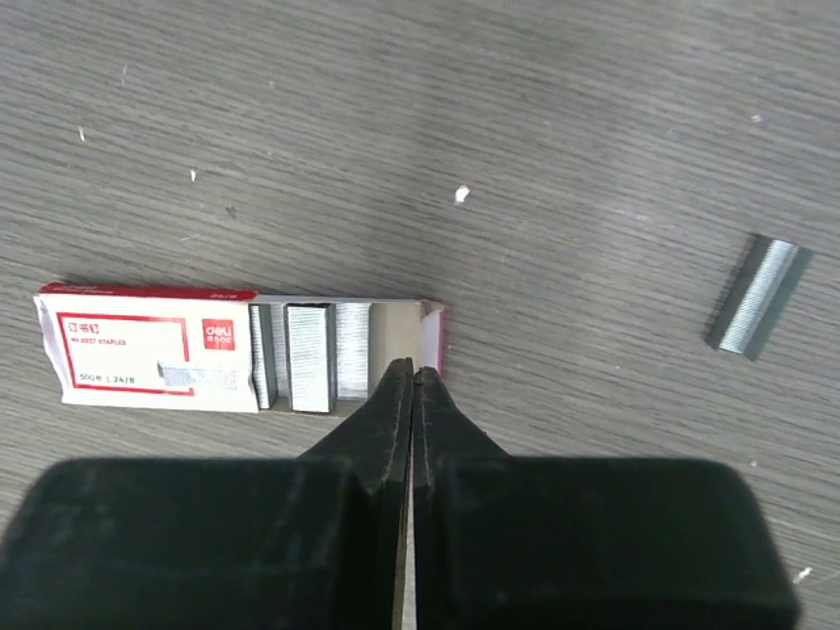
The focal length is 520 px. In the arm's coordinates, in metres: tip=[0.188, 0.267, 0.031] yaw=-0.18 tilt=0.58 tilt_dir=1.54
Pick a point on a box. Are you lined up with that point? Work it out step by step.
Box: pixel (126, 347)
Spot straight below the gripper: (418, 356)
Error right in the image ~ -0.091 m
Error up in the image ~ 0.003 m
Image right, in the arm's axes = (cos(yaw), sin(yaw)) = (cos(-0.18), sin(-0.18)) = (0.984, -0.179)
Image up, in the arm's axes = (-sin(yaw), cos(yaw)) = (0.179, 0.984)
Move = error right * image right + error up * image up = -0.091 * (0.984, -0.179) + 0.003 * (0.179, 0.984) = (-0.089, 0.019) m
Target = tip + move = (0.188, 0.267) + (-0.089, 0.019) = (0.099, 0.286) m
Distance to move = sqrt((-0.089)**2 + 0.019**2) = 0.091 m
Lined up (within 0.02 m)? 0.091 >= 0.02, so no
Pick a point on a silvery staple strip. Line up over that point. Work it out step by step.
Silvery staple strip: pixel (775, 268)
Spot straight below the gripper: (418, 356)
Error right in the image ~ 0.105 m
Error up in the image ~ 0.030 m
Image right, in the arm's axes = (cos(yaw), sin(yaw)) = (cos(-0.18), sin(-0.18)) = (0.984, -0.179)
Image up, in the arm's axes = (-sin(yaw), cos(yaw)) = (0.179, 0.984)
Move = error right * image right + error up * image up = 0.105 * (0.984, -0.179) + 0.030 * (0.179, 0.984) = (0.109, 0.011) m
Target = tip + move = (0.188, 0.267) + (0.109, 0.011) = (0.297, 0.278) m
Distance to move = sqrt(0.109**2 + 0.011**2) = 0.110 m
Lined up before moving (within 0.02 m)? 0.110 >= 0.02, so no
